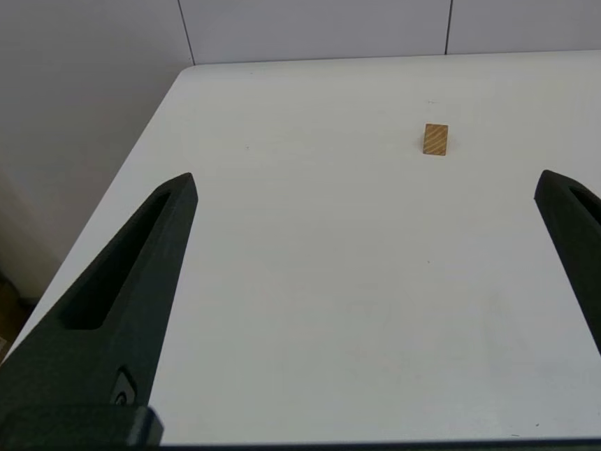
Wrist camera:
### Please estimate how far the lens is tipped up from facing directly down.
Roughly 47°

